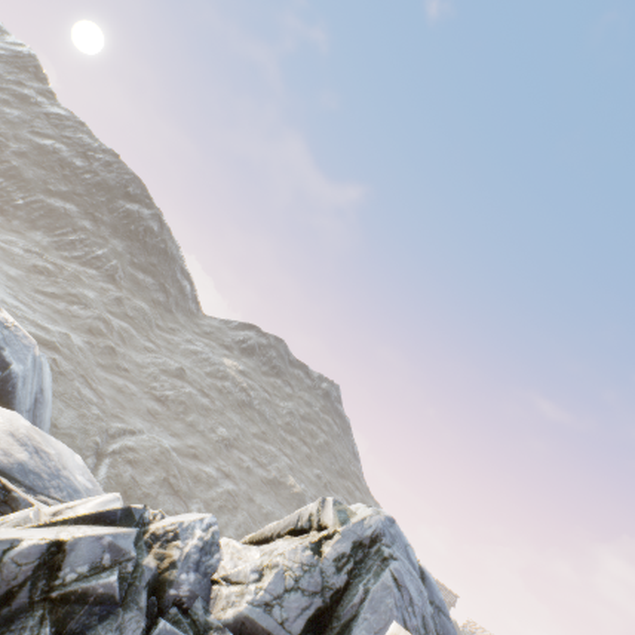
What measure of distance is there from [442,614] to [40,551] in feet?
26.7

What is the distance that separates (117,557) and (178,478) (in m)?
37.9

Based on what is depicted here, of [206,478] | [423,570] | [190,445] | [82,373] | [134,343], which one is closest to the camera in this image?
[423,570]

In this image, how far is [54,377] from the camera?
38.7 meters

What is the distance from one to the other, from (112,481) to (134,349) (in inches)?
1355

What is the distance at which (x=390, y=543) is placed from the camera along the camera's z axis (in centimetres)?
946

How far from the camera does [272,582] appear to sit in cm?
816

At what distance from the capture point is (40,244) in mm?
71089

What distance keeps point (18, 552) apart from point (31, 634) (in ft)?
4.10

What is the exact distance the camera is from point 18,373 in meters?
19.2

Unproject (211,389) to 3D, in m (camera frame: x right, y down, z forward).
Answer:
(-16.73, 11.37, 74.68)

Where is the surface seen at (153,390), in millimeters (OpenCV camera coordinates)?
(-20407, 9166, 58886)

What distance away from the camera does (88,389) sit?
4372 cm

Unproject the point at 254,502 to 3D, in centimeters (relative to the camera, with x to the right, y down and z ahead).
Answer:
(-715, 2092, 5385)

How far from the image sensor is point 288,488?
66.6 meters

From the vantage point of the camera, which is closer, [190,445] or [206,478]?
[206,478]

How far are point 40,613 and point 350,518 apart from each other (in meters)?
5.69

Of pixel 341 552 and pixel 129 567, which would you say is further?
pixel 341 552

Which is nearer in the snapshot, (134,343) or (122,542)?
(122,542)

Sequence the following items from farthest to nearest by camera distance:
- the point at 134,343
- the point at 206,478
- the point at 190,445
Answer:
the point at 134,343, the point at 190,445, the point at 206,478

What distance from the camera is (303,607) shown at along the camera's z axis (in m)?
7.90

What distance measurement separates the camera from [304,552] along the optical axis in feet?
28.6

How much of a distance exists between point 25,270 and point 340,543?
62856 mm
